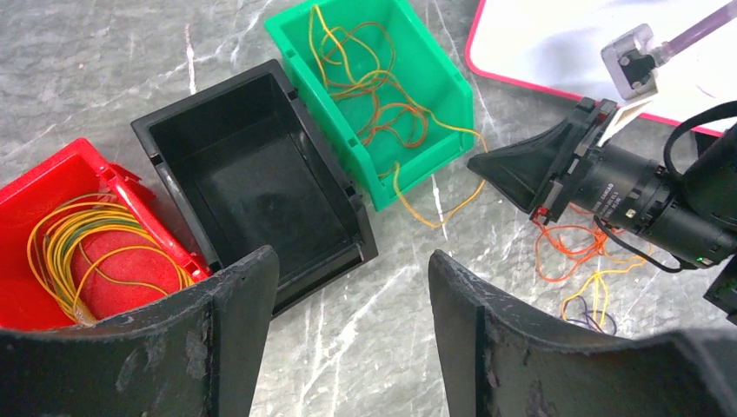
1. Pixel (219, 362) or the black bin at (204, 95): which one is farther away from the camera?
the black bin at (204, 95)
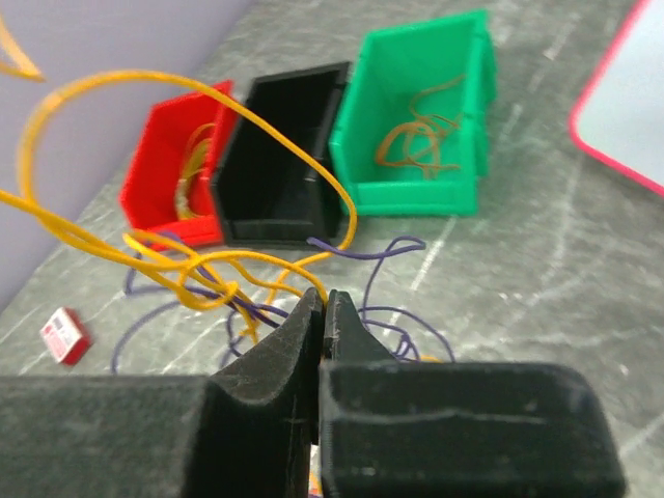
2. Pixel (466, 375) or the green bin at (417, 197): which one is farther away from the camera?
the green bin at (417, 197)
